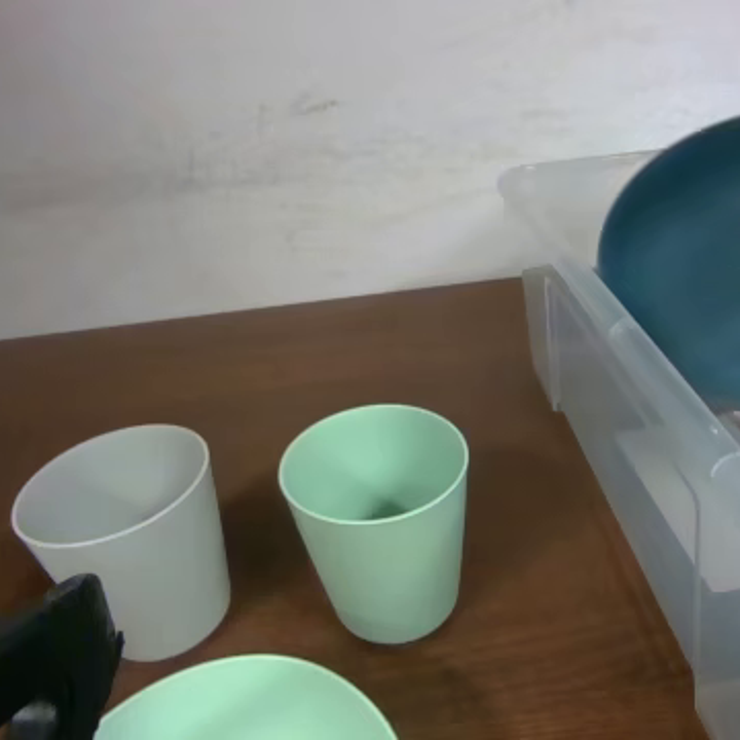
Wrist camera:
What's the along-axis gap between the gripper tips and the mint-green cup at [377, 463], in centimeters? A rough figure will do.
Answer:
19
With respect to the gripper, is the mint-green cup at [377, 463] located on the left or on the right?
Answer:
left
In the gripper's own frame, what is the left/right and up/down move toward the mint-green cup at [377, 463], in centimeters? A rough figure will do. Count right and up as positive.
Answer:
(-3, -10)
